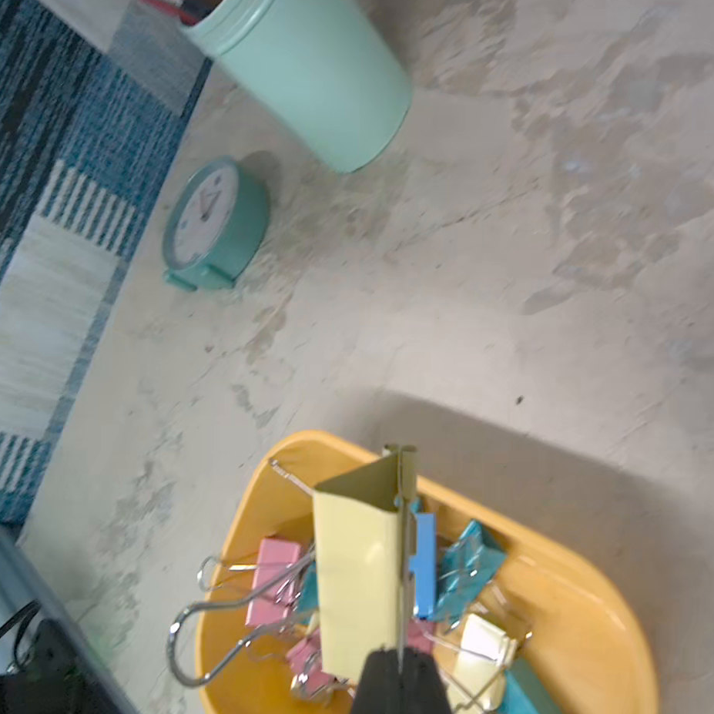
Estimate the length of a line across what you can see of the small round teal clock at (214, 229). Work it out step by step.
Physical span ≈ 12.5 cm
Opposite edges: (185, 289), (244, 171)
Span in pixels = √((244 − 185)² + (289 − 171)²) = 132 px
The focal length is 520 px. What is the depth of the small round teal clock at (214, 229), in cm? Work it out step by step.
Distance = focal length × physical span ÷ span in pixels = 520 × 12.5 ÷ 132 = 49.2 cm
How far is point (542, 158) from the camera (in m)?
0.353
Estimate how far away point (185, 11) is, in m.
0.359
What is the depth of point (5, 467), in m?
0.677
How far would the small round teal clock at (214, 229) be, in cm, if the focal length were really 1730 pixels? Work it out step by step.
Distance = focal length × physical span ÷ span in pixels = 1730 × 12.5 ÷ 132 = 163.8 cm
